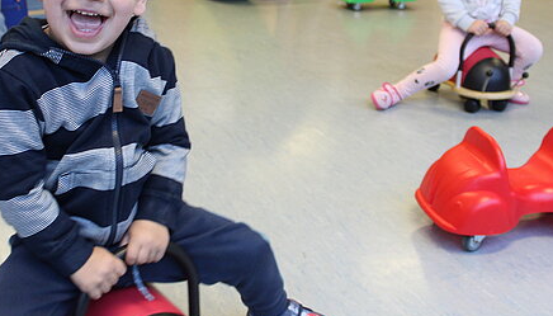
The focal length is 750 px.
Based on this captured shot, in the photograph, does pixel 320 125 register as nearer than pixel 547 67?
Yes

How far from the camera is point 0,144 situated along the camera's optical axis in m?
1.08

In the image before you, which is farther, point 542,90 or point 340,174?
point 542,90

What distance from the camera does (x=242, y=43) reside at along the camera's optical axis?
148 inches

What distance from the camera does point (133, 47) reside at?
1.20m

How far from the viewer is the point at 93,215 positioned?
47.0 inches

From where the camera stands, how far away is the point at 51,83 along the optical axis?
1105 mm

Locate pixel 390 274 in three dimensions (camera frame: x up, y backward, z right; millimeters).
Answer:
(-254, -1661, 246)

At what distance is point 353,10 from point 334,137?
2411 millimetres

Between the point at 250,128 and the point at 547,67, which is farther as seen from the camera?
the point at 547,67

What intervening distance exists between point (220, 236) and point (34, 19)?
1.55ft

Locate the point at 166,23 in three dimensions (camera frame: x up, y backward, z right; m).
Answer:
(0.77, -4.23, -0.63)

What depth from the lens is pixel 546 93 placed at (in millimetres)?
2952

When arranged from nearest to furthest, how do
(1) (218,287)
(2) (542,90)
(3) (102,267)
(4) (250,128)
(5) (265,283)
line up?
(3) (102,267), (5) (265,283), (1) (218,287), (4) (250,128), (2) (542,90)

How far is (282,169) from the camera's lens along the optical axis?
2.19 metres

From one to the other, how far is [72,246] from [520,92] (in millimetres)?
2208

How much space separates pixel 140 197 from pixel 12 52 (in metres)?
0.32

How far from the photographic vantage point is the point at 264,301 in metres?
1.38

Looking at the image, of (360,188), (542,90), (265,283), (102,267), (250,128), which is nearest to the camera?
(102,267)

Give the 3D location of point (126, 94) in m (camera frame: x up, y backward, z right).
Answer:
(0.10, -1.18, -0.24)

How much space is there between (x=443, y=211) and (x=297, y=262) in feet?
1.20

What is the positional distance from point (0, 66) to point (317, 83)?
207 cm

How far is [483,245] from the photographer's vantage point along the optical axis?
1.81 m
